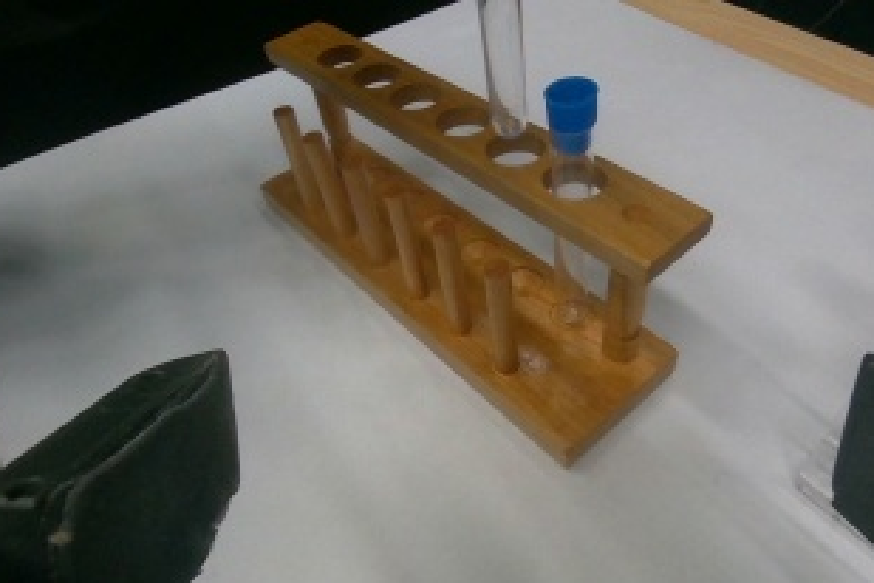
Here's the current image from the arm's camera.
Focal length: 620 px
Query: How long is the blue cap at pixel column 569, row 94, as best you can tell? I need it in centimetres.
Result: 2.2 centimetres
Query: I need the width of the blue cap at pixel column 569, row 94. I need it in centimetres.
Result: 1.4 centimetres
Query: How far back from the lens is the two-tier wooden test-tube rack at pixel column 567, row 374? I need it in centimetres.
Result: 25.0 centimetres
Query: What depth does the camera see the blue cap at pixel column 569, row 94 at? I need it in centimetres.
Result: 18.8 centimetres
